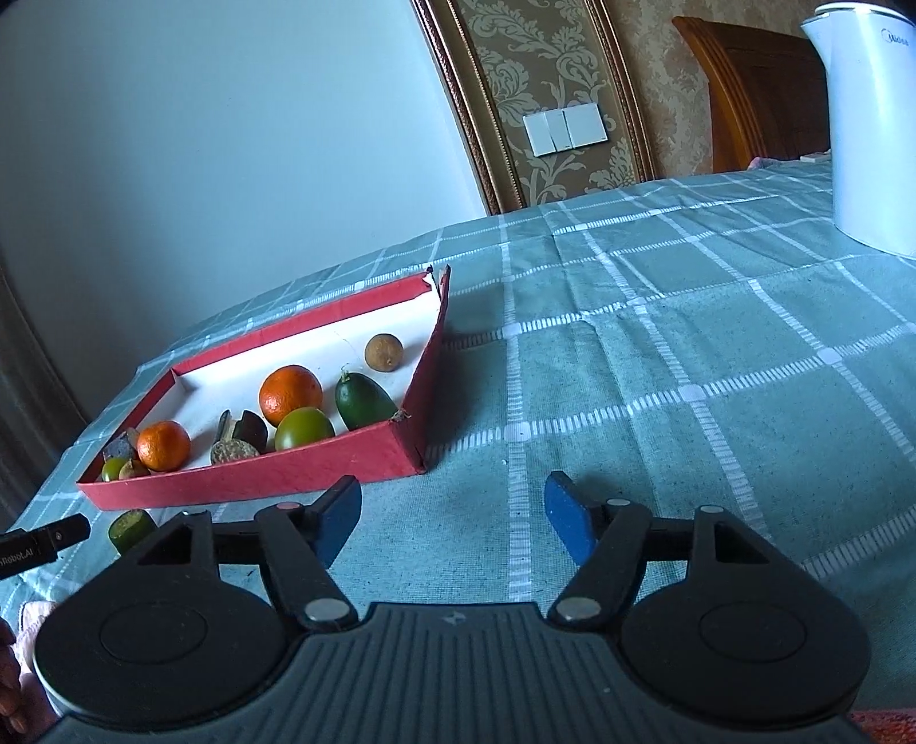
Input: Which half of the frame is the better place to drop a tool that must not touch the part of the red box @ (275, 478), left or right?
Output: Right
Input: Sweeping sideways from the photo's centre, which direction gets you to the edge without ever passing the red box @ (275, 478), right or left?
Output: Right
